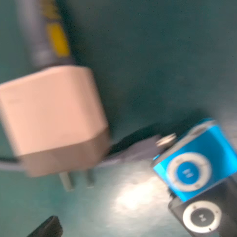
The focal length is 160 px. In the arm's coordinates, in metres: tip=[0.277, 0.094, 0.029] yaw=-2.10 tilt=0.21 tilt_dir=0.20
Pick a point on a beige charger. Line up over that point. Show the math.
Beige charger: pixel (51, 121)
Where the gripper would land: (144, 201)
Error right in the picture ≈ -0.041 m
Error up in the picture ≈ 0.058 m
Picture right, in the arm's axes = (cos(yaw), sin(yaw)) = (cos(-2.10), sin(-2.10)) = (-0.505, -0.863)
Picture up, in the arm's axes = (-sin(yaw), cos(yaw)) = (0.863, -0.505)
Move = error right * picture right + error up * picture up = -0.041 * (-0.505, -0.863) + 0.058 * (0.863, -0.505) = (0.071, 0.006) m
Target = tip + move = (0.277, 0.094) + (0.071, 0.006) = (0.348, 0.100) m
Length of the move = sqrt(0.071^2 + 0.006^2) = 0.071 m
Lined up before the move (within 0.02 m)? 0.071 >= 0.02, so no
